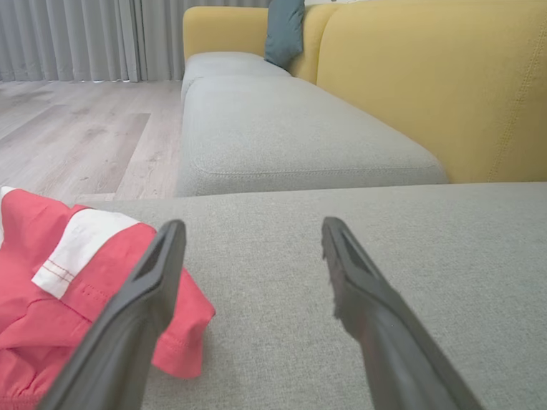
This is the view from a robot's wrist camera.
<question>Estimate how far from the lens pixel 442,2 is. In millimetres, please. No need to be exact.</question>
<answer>870 millimeters.</answer>
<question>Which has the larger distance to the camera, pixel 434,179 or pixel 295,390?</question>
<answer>Pixel 434,179.</answer>
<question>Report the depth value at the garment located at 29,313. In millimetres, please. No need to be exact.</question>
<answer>208 millimeters.</answer>
